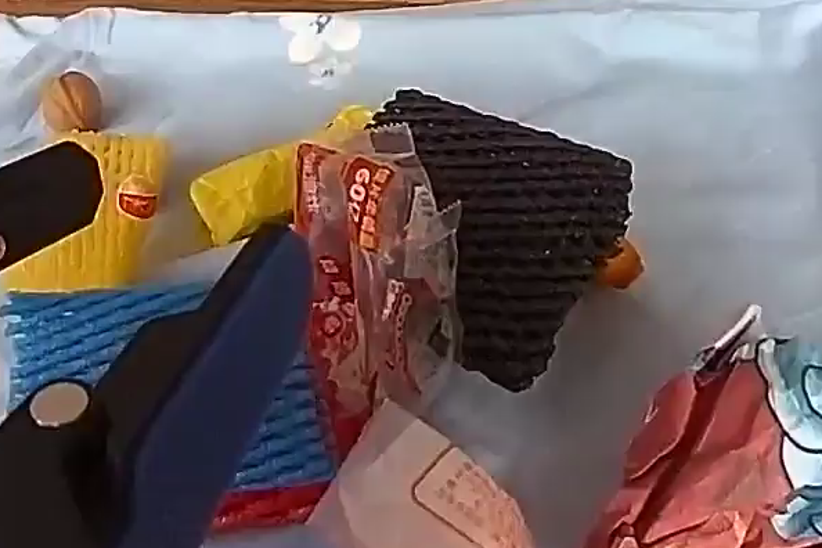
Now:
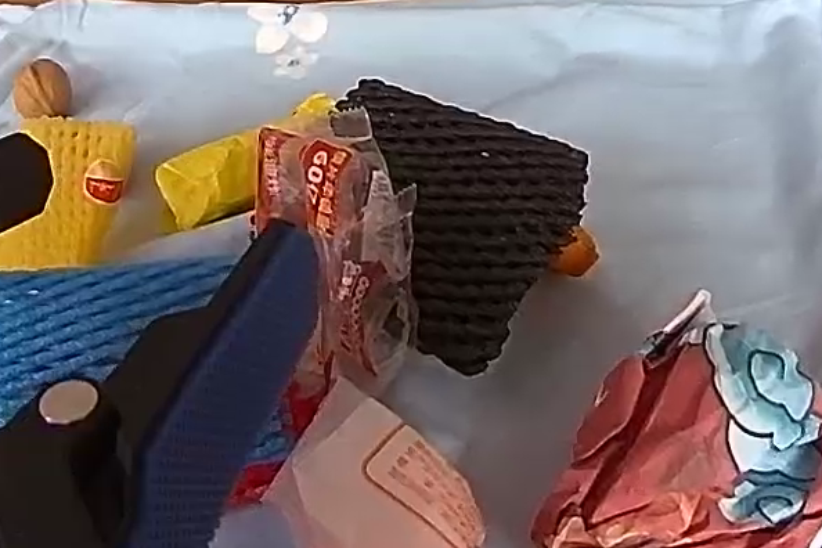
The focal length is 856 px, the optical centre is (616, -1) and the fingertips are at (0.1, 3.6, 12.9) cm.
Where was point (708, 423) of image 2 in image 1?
[761, 440]
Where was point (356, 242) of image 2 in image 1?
[399, 260]
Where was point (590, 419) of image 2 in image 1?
[640, 437]
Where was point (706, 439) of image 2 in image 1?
[760, 456]
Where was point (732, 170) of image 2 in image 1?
[774, 177]
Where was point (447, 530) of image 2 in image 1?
out of view
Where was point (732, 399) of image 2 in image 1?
[786, 415]
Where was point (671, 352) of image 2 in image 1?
[723, 368]
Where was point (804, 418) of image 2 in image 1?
out of view
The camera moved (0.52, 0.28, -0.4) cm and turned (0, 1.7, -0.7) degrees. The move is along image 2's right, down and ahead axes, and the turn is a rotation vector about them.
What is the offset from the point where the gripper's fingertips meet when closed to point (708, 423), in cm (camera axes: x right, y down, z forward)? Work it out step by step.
Match in image 1: (761, 440)
Lens distortion: too large to triangulate
Estimated depth ≈ 16.9 cm
Right of the camera ≈ 2.0 cm
Down from the camera ≈ 9.2 cm
Offset = (right, down, depth) - fingertips = (2.0, 9.2, 16.9) - (0.1, 3.6, 12.9) = (1.9, 5.6, 4.0) cm
Between the fingers? no
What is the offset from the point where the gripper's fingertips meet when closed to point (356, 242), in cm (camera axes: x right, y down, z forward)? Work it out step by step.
Match in image 1: (399, 260)
Lens distortion: significant, but it mostly cancels in the depth
With the camera's turn undone = (399, 260) rotated by (0, -1.7, 0.7) degrees = (369, 259)
Disparity in y = 259 - 242 = 17 px
Pixels from centre = 259 - (-1) = 260 px
Depth = (focal length × move down - pixels from centre × move ahead) / disparity = (856 × 0.28 - 260 × (-0.4)) / 17 = (239.68 - (-104)) / 17 = 343.68 / 17 = 20.2 cm
Right of the camera ≈ -6.5 cm
Down from the camera ≈ 6.1 cm
Offset = (right, down, depth) - fingertips = (-6.5, 6.1, 20.2) - (0.1, 3.6, 12.9) = (-6.6, 2.5, 7.3) cm
Between the fingers? no
